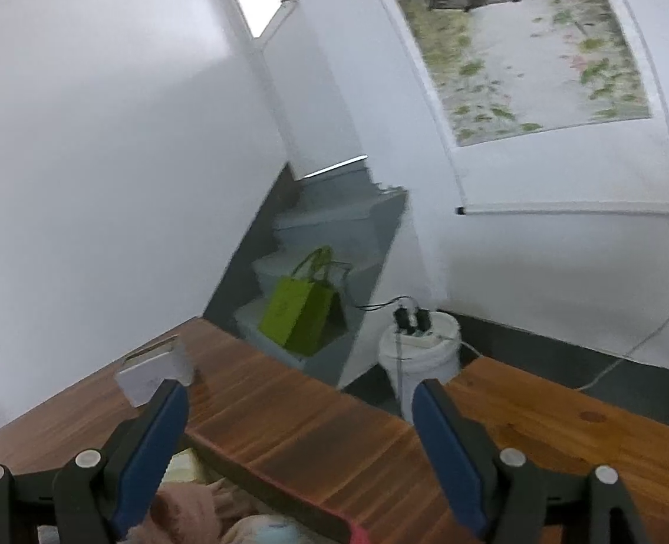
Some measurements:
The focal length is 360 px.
Q1. The spot at pixel (342, 360) from the spot at pixel (86, 340), distance?
A) 0.89 m
B) 1.37 m
C) 2.09 m
A1. B)

Q2. Estimate how far from the lens the spot at pixel (205, 35) is.
A) 1.75 m
B) 2.93 m
A2. A)

Q3. I need to know which of the spot at pixel (90, 15) and the spot at pixel (340, 12) is farther from the camera.
A) the spot at pixel (90, 15)
B) the spot at pixel (340, 12)
A3. A)

Q4. From where the camera is, is the spot at pixel (86, 340) the more distant one compared to the spot at pixel (342, 360)?
A) No
B) Yes
A4. B)

Q5. What's the camera's distance to the spot at pixel (208, 16)?
A) 3.66 m
B) 1.74 m
A5. B)

Q6. Find out if the spot at pixel (572, 193) is farther than 0.6 m from the camera
A) No
B) Yes
A6. B)

